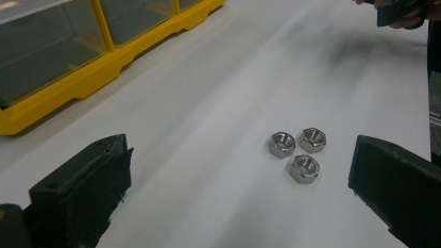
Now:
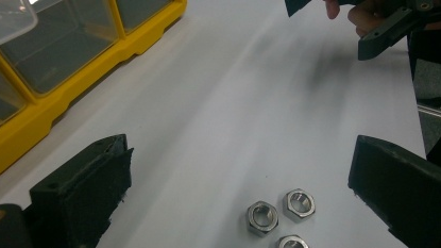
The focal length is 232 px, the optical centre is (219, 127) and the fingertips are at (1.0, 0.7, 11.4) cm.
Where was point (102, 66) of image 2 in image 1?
[159, 33]
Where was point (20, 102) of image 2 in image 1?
[103, 49]
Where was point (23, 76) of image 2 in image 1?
[109, 28]
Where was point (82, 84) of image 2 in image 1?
[144, 44]
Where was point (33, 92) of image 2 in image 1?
[113, 42]
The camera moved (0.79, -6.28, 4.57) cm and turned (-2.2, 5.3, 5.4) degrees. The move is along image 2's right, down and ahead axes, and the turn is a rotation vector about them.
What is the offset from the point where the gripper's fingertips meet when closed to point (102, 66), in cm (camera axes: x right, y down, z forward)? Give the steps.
Same point in image 1: (159, 33)
Lens distortion: small
With the camera's turn undone = (159, 33) rotated by (2.2, -5.3, -5.4) degrees = (125, 27)
Parallax in y = 27 - 66 = -39 px
Pixels from centre = 27 - 127 = -100 px
Depth = (focal length * move down - pixels from centre * move ahead) / parallax = (232 * (-6.28) - (-100) * 4.57) / (-39) = (-1456.96 - (-457)) / (-39) = -999.96 / (-39) = 25.6 cm
Right of the camera = (x - centre x) * depth / focal length = (102 - 219) * 25.6 / 232 = -12.9 cm
Down from the camera = (y - centre y) * depth / focal length = (66 - 127) * 25.6 / 232 = -6.7 cm
From the fingertips = (right, down, depth) - fingertips = (-12.9, -6.7, 25.6) - (1.0, 0.7, 11.4) = (-13.9, -7.4, 14.2) cm
Between the fingers? no
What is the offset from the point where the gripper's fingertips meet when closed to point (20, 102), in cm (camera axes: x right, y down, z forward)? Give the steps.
Same point in image 1: (103, 49)
Lens distortion: small
With the camera's turn undone = (103, 49) rotated by (2.2, -5.3, -5.4) degrees = (65, 48)
Parallax in y = 48 - 102 = -54 px
Pixels from centre = 48 - 127 = -79 px
Depth = (focal length * move down - pixels from centre * move ahead) / parallax = (232 * (-6.28) - (-79) * 4.57) / (-54) = (-1456.96 - (-361.03)) / (-54) = -1095.93 / (-54) = 20.3 cm
Right of the camera: about -17.6 cm
Down from the camera: about -2.2 cm
From the fingertips = (right, down, depth) - fingertips = (-17.6, -2.2, 20.3) - (1.0, 0.7, 11.4) = (-18.6, -2.9, 8.9) cm
Between the fingers? no
